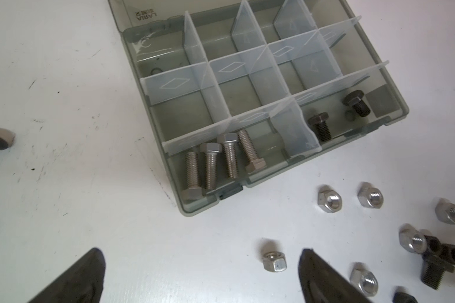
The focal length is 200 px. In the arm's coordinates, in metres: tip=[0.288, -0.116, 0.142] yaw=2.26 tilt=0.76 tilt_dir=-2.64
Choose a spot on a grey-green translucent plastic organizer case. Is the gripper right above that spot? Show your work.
Grey-green translucent plastic organizer case: pixel (197, 207)
Where the gripper would land: (181, 230)
Gap right in the image ≈ 0.010 m
Gap up in the image ≈ 0.024 m
Image right, in the arm's axes = (cos(yaw), sin(yaw)) = (cos(2.26), sin(2.26)) = (-0.636, 0.772)
Image up, in the arm's axes = (-sin(yaw), cos(yaw)) = (-0.772, -0.636)
Move = gap right × image right + gap up × image up = 0.010 × (-0.636, 0.772) + 0.024 × (-0.772, -0.636) = (-0.025, -0.008) m
New position = tip + move = (0.288, -0.116) + (-0.025, -0.008) = (0.263, -0.124) m
Distance to move = √((-0.025)² + (-0.008)²) = 0.026 m
Lined up (within 0.02 m)? 0.026 ≥ 0.02, so no
